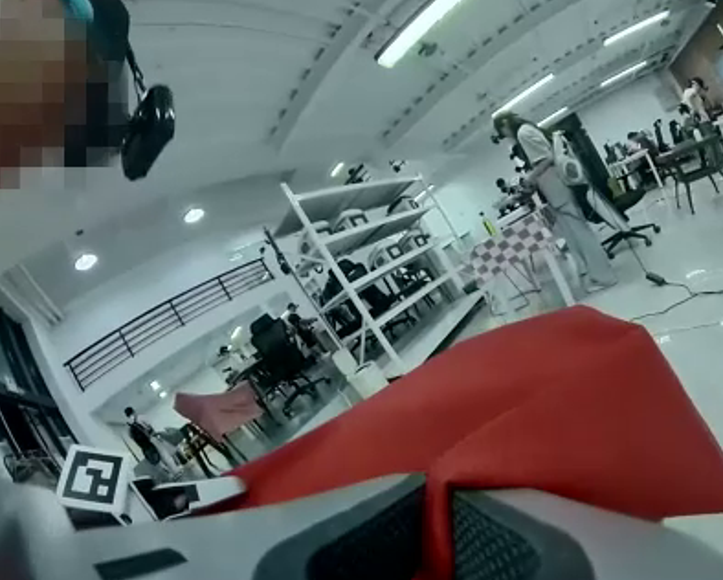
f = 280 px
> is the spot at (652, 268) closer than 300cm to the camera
yes
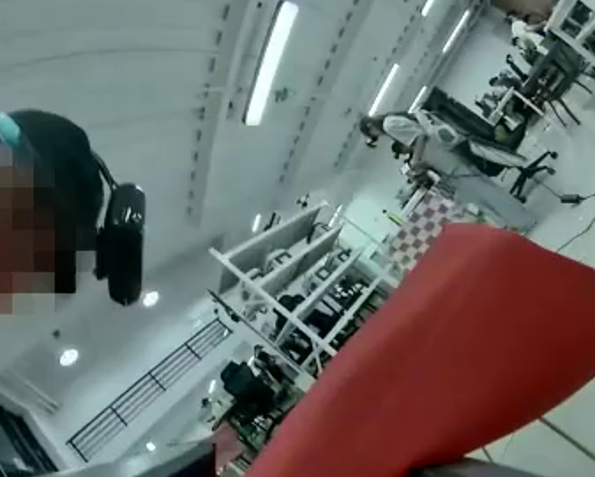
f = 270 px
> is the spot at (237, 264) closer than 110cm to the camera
no
